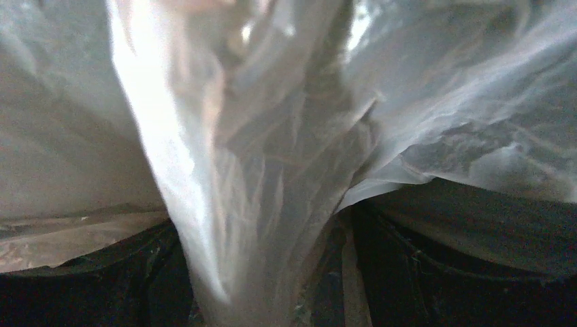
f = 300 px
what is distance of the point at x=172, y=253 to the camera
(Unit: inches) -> The point at x=172, y=253 sits about 3.8 in away.
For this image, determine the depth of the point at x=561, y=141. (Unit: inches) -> The point at x=561, y=141 sits about 4.0 in away.
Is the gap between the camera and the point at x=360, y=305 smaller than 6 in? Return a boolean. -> True
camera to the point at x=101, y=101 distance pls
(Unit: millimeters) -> 109 mm or so.
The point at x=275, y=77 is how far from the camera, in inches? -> Estimated at 3.7 in.
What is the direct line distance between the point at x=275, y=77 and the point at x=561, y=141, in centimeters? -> I'd say 10.2 cm.
